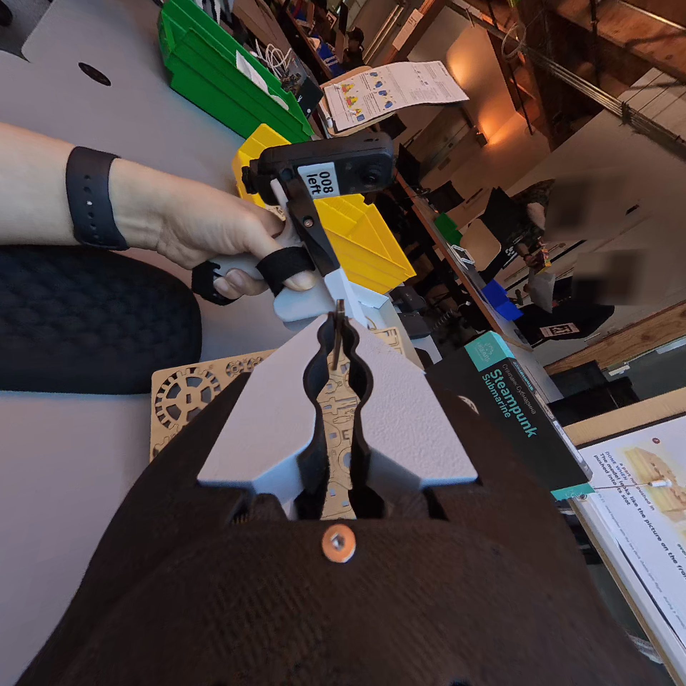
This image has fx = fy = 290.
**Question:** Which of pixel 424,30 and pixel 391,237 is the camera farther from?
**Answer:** Pixel 424,30

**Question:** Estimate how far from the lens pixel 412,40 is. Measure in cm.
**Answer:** Around 401.4 centimetres

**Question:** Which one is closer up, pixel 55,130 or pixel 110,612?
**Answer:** Pixel 110,612

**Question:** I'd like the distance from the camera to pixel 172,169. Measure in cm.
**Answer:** Around 40.1 centimetres

